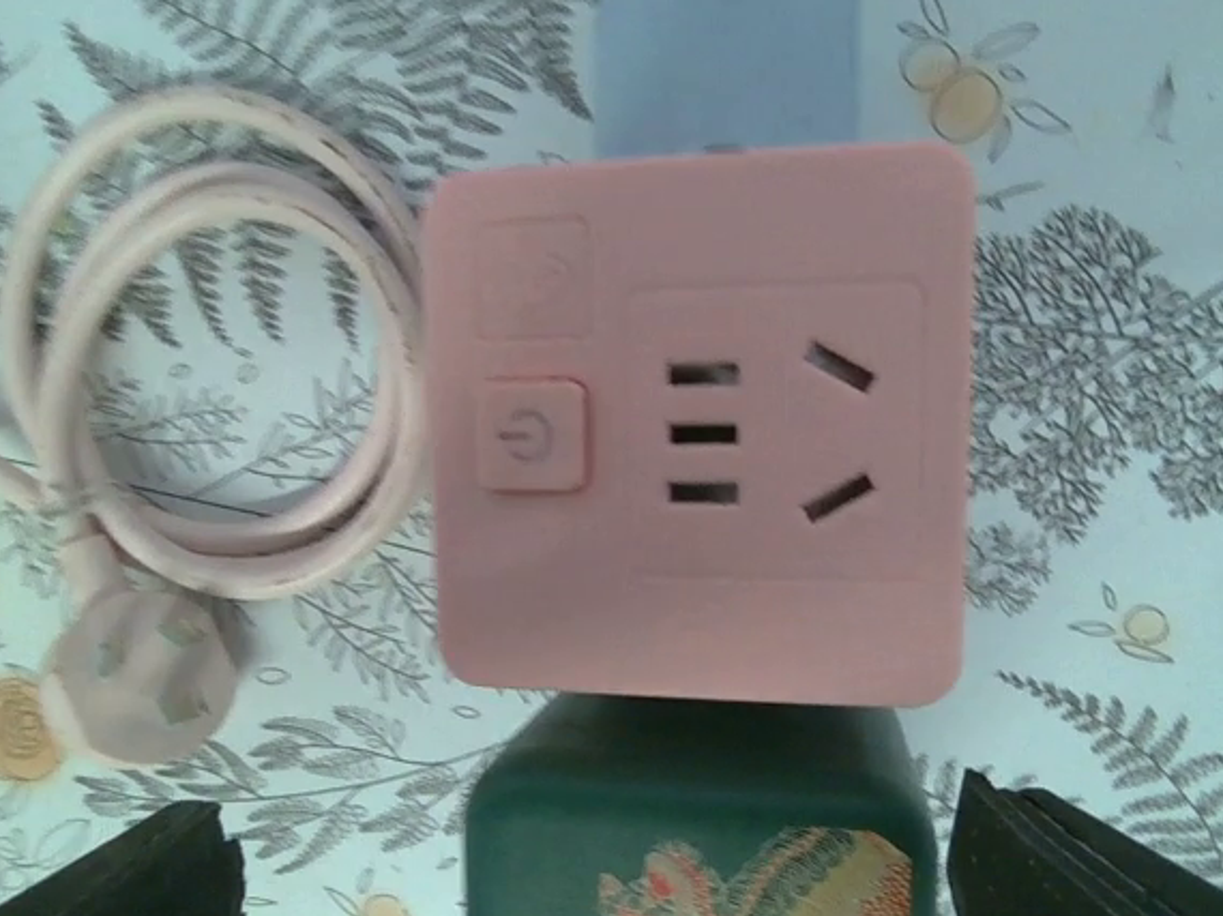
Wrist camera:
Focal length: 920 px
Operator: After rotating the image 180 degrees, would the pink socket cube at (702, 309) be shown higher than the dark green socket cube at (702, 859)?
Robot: No.
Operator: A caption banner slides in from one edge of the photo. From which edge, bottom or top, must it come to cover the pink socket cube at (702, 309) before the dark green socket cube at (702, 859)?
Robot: Top.
